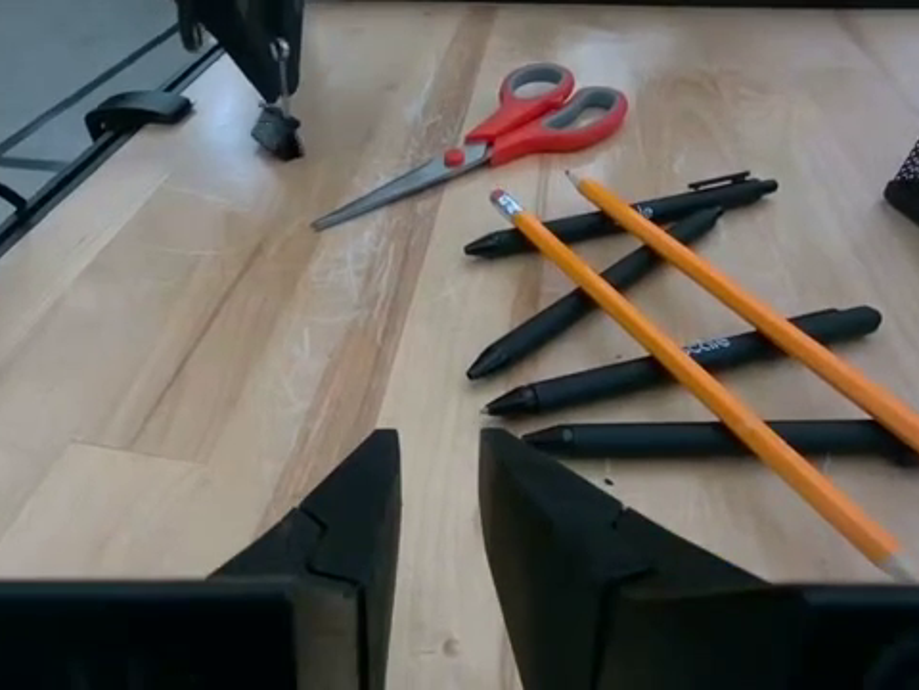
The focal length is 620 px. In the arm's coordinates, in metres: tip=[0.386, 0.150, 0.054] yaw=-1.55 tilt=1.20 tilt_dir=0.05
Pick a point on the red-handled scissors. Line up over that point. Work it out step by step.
Red-handled scissors: pixel (529, 127)
Going straight down, the gripper lands at: (439, 612)
Gap right in the image ≈ 0.063 m
Gap up in the image ≈ 0.237 m
Image right, in the arm's axes = (cos(yaw), sin(yaw)) = (cos(-1.55), sin(-1.55)) = (0.021, -1.000)
Image up, in the arm's axes = (-sin(yaw), cos(yaw)) = (1.000, 0.021)
Move = gap right · image right + gap up · image up = 0.063 · (0.021, -1.000) + 0.237 · (1.000, 0.021) = (0.238, -0.058) m
Target = tip + move = (0.386, 0.150) + (0.238, -0.058) = (0.624, 0.092) m
Length of the move = √(0.238² + (-0.058)²) = 0.245 m
Lined up before the move (within 0.02 m)? 0.245 ≥ 0.02, so no
